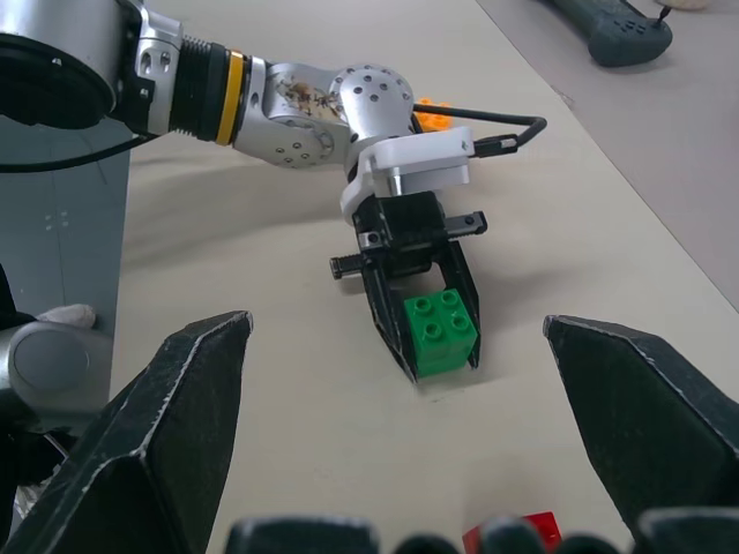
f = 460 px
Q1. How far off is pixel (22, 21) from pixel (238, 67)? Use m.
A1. About 0.102 m

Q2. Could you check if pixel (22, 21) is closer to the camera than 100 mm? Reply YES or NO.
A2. NO

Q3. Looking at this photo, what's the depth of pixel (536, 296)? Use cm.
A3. About 29.1 cm

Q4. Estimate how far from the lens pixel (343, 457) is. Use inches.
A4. About 9.0 in

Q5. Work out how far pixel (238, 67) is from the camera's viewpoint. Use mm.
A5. About 267 mm

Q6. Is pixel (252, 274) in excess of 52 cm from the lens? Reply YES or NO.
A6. NO

